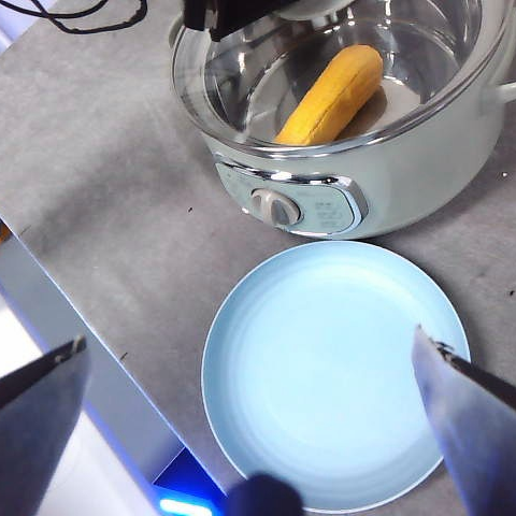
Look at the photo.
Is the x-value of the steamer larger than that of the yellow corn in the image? yes
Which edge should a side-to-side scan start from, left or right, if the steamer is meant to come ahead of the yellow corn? right
